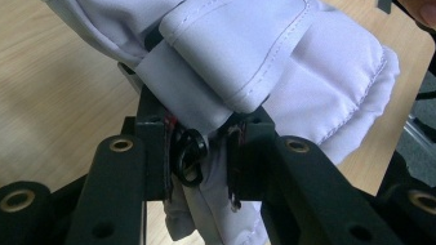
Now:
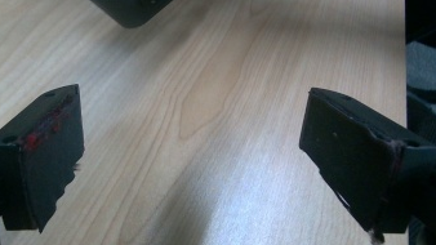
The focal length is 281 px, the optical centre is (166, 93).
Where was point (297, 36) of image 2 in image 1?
hidden
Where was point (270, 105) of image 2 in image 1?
hidden
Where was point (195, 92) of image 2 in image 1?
hidden
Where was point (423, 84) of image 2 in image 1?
[433, 122]
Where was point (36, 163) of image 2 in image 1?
on the gripper
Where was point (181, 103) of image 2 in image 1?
hidden
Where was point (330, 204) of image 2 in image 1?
hidden
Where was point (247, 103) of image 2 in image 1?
hidden
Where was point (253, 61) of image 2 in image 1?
hidden
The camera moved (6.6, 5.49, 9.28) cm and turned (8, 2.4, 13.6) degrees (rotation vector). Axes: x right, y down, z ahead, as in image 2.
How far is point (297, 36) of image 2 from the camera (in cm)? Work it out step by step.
In image 1: hidden, so can't triangulate
Depth ≈ 21.9 cm
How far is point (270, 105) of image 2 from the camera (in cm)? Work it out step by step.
In image 1: hidden, so can't triangulate
Depth ≈ 17.6 cm
